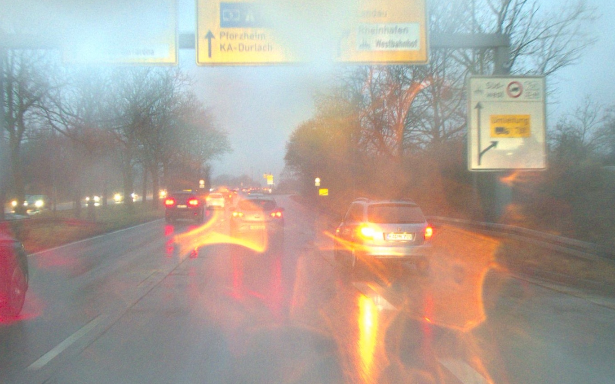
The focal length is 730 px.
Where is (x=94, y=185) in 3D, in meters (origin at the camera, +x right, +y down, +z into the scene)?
(-6.29, -0.19, 21.13)

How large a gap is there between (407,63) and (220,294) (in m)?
8.61

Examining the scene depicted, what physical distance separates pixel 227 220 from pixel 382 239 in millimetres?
8291

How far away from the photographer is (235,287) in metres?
21.4

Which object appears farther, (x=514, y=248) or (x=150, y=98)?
(x=150, y=98)

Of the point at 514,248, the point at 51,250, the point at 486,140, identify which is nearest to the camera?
the point at 514,248

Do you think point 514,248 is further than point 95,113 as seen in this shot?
No

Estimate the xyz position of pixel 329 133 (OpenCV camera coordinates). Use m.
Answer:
(0.64, -1.67, 21.79)

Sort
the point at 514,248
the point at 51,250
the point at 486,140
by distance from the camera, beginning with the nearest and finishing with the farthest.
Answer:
the point at 514,248 → the point at 51,250 → the point at 486,140

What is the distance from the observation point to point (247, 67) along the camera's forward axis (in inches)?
839

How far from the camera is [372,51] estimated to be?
2161 cm

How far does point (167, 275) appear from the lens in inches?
842

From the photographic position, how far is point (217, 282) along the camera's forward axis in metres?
21.6

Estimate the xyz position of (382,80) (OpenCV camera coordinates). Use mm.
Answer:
(2218, -3155, 21711)

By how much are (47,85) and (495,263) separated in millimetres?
13260

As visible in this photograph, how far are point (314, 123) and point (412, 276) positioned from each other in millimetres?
8303

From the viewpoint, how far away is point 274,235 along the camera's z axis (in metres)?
22.6

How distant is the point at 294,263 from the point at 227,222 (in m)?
2.33

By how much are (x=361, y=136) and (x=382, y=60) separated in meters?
2.21

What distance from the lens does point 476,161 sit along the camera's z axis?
863 inches

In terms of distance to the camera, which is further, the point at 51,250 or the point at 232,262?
the point at 232,262

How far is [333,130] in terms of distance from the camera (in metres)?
21.8

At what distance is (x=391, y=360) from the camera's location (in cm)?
1422
